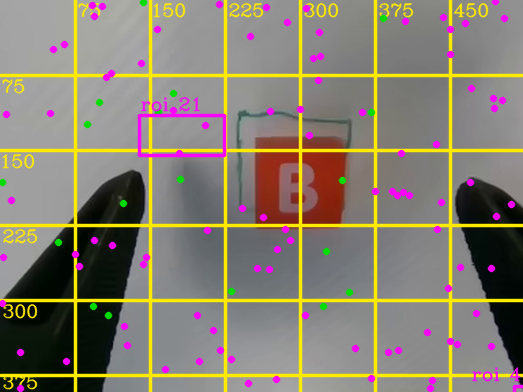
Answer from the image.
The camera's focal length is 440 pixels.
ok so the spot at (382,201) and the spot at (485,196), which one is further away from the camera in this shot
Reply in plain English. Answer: As for the spot at (382,201) and the spot at (485,196), the farther away is the spot at (382,201).
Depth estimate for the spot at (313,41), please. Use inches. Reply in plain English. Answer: The distance between the lens and the spot at (313,41) is 5.7 inches.
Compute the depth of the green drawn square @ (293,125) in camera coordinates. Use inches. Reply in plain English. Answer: The distance between the camera and the green drawn square @ (293,125) comes out to 6.1 inches.
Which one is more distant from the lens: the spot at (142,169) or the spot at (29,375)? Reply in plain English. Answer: As for the spot at (142,169) and the spot at (29,375), the farther away is the spot at (142,169).
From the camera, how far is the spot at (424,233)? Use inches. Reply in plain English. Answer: The spot at (424,233) is at a depth of 6.8 inches.
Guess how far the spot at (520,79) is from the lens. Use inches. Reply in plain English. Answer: The spot at (520,79) appears at a camera distance of 6.0 inches.
